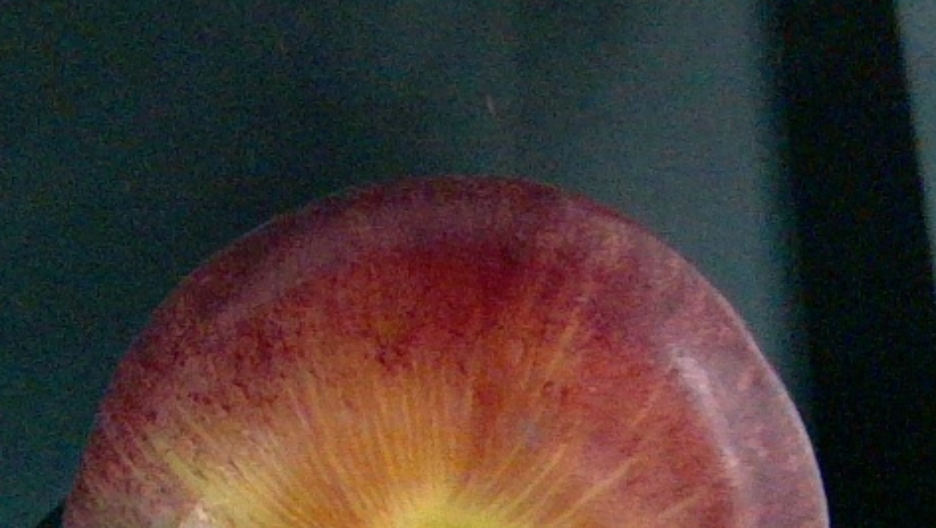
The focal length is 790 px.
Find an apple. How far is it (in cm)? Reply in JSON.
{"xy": [447, 501], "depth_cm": 6.5}
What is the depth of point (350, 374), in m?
0.062
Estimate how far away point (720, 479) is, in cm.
6.4
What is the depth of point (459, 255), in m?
0.065
